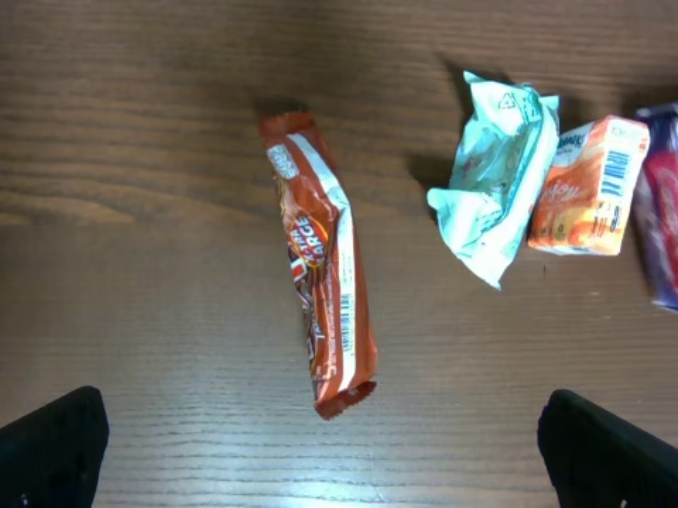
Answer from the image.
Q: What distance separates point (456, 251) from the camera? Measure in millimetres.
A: The camera is 269 millimetres from point (456, 251).
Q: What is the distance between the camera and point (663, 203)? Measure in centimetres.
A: Point (663, 203) sits about 26.6 centimetres away.
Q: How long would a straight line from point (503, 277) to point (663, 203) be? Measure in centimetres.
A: Somewhere around 9.6 centimetres.
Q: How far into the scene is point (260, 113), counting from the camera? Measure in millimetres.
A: Looks like 280 millimetres.
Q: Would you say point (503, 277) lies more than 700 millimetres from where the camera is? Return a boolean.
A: False
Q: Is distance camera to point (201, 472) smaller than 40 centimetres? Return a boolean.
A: True
